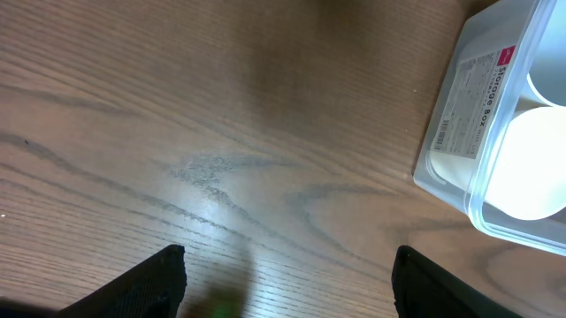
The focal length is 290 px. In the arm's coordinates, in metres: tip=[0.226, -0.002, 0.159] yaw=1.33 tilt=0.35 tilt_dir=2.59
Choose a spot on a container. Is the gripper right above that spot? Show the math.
Container: at (484, 105)
Going straight down, the gripper lands at: (266, 174)
Offset right in the image ≈ 0.141 m
Offset up in the image ≈ 0.059 m
Image right, in the arm's axes = (cos(yaw), sin(yaw)) = (cos(1.33), sin(1.33)) = (0.238, 0.971)
Image up, in the arm's axes = (-sin(yaw), cos(yaw)) = (-0.971, 0.238)
Move = offset right × image right + offset up × image up = 0.141 × (0.238, 0.971) + 0.059 × (-0.971, 0.238) = (-0.024, 0.151) m
Goal = tip + move = (0.226, -0.002) + (-0.024, 0.151) = (0.202, 0.149) m
Distance to move = √((-0.024)² + 0.151²) = 0.153 m
Lined up (within 0.02 m)? 0.153 ≥ 0.02, so no
